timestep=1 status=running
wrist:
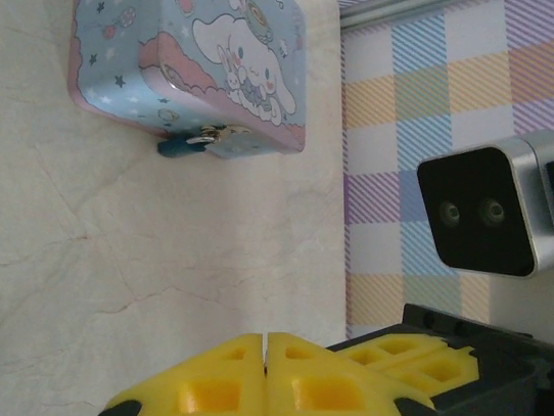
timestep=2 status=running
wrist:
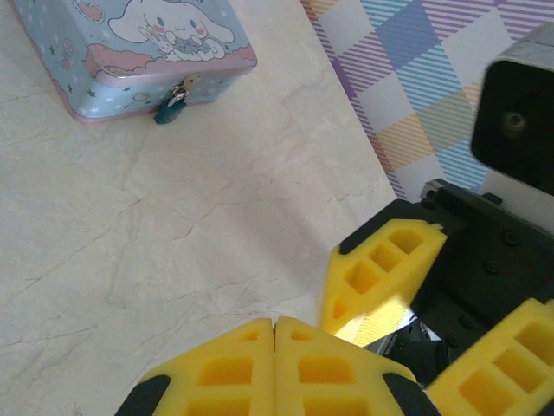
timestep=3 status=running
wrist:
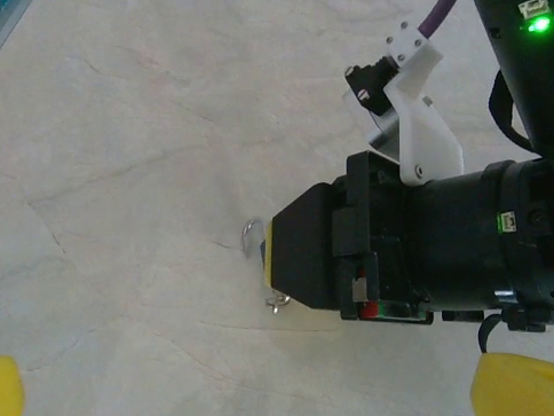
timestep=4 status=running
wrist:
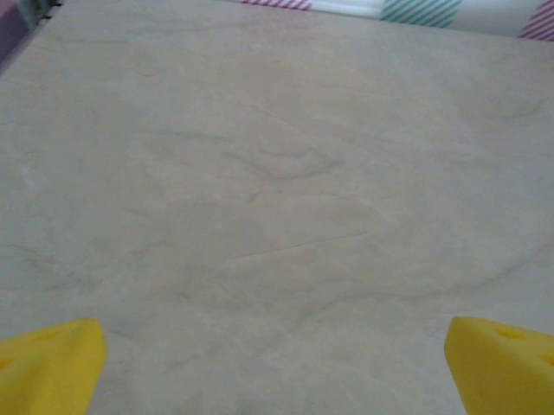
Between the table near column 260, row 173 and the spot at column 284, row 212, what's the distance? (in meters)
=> 0.041 m
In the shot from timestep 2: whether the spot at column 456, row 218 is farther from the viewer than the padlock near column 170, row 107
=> nope
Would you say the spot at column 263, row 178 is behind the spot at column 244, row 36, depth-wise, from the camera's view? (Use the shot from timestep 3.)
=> nope
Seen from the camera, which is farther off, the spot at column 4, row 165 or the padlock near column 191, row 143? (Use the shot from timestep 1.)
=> the padlock near column 191, row 143
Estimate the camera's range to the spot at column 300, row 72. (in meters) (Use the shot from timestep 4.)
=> 0.352 m
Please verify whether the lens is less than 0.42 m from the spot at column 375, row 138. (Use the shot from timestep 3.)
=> yep
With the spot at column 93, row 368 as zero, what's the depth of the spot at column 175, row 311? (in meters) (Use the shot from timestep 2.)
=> 0.054 m
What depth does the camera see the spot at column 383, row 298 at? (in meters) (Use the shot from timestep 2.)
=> 0.115 m
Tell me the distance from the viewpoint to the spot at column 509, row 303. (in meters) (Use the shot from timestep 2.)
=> 0.131 m
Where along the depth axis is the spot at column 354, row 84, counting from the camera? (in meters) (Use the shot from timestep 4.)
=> 0.346 m
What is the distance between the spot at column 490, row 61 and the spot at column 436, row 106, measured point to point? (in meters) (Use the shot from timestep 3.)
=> 0.069 m
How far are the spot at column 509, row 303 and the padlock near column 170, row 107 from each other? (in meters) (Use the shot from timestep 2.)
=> 0.296 m
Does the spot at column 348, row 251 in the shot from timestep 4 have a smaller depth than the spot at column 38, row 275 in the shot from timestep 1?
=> nope
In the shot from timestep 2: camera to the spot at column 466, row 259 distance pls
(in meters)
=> 0.141 m
